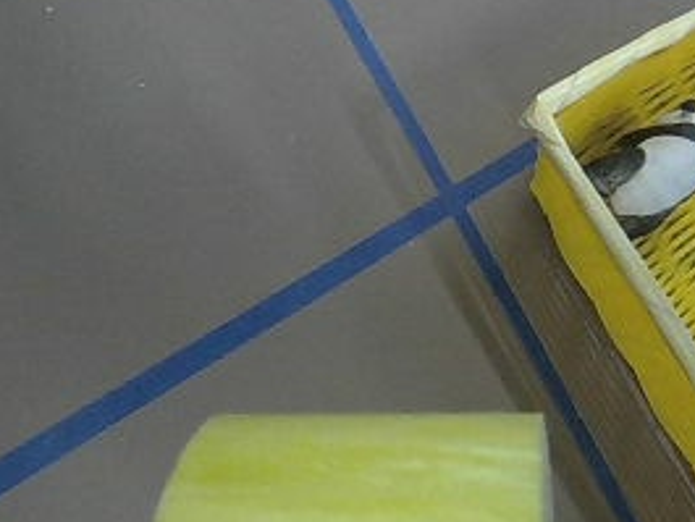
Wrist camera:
- pixel 127,434 distance from viewpoint: 408 millimetres
- lens-to-pixel 489,363 distance: 512 millimetres
- pixel 525,216 depth estimate: 548 millimetres
- depth reading for pixel 397,93: 524 millimetres
- Distance (pixel 641,156, pixel 489,363): 120 millimetres
